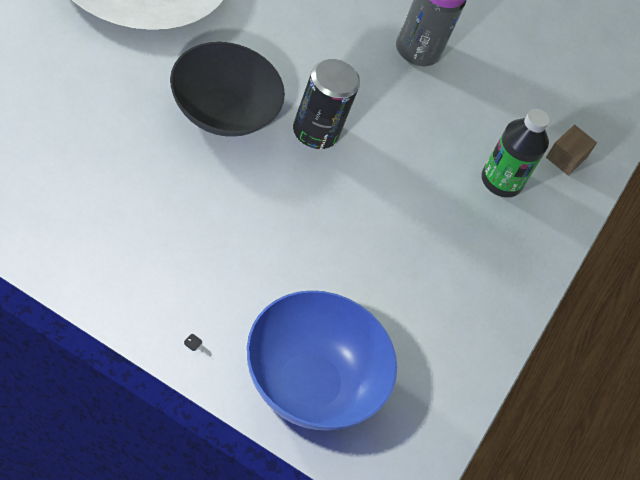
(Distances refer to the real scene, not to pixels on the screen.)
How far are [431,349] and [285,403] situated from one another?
0.216 metres

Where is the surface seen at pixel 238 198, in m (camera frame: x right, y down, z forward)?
(-0.107, -0.055, 1.816)

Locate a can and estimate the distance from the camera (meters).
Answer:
[326, 103], 1.806 meters

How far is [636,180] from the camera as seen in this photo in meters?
3.181

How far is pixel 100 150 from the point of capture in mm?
1806

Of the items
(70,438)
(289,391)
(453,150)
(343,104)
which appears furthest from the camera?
(453,150)

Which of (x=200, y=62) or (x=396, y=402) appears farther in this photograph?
(x=200, y=62)

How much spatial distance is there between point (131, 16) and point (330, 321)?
1.780 feet

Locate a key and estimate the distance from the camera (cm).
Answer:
[196, 344], 167.8 cm

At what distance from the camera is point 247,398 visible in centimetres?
165.8

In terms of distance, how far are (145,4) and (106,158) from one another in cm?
27.8

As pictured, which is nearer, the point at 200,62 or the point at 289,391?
the point at 289,391

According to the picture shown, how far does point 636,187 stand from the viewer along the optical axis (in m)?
3.169

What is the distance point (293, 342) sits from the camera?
1.706 metres

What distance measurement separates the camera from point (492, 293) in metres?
1.828

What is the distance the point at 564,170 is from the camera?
1971 millimetres

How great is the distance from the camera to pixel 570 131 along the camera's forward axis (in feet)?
6.466

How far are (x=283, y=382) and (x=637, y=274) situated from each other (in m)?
1.546

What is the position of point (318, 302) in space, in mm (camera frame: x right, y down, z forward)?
(-2, 77, 1699)
